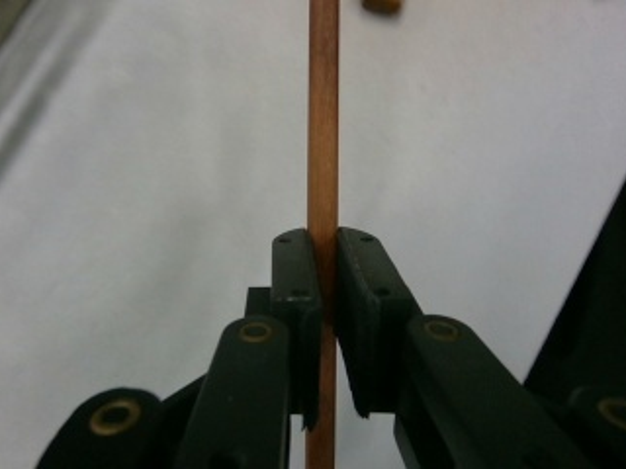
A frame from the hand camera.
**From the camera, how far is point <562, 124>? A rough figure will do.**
17 cm.

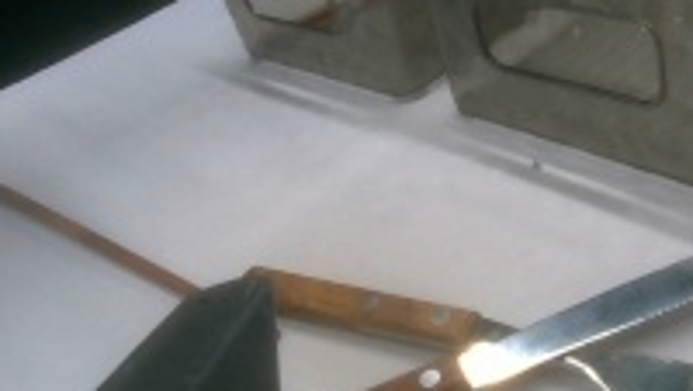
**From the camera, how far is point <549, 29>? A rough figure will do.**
28 cm.

